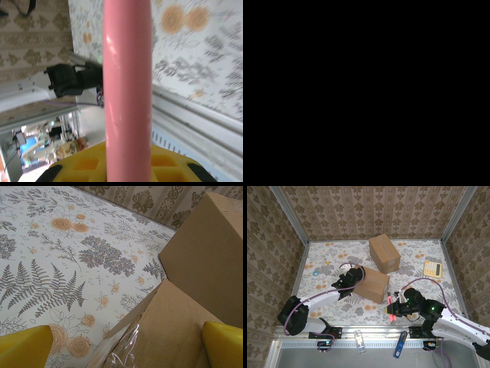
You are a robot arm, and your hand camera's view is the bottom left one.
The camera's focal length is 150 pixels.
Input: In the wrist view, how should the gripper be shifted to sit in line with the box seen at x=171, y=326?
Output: 2.8 cm right; 0.5 cm up
